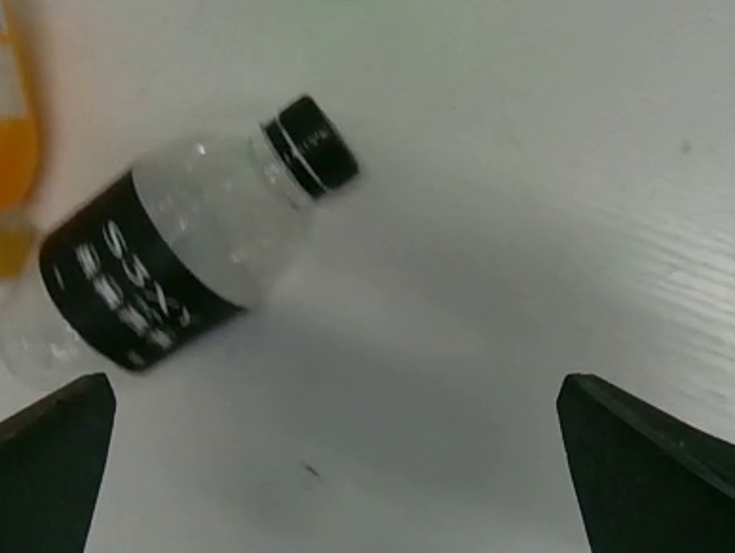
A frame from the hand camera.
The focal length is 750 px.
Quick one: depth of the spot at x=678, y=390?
roughly 23.8 cm
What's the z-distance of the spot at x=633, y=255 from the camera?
roughly 24.2 cm
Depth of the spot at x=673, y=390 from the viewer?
roughly 23.8 cm
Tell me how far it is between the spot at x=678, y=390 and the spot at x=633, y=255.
roughly 4.5 cm
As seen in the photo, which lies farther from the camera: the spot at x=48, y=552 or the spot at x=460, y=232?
the spot at x=460, y=232
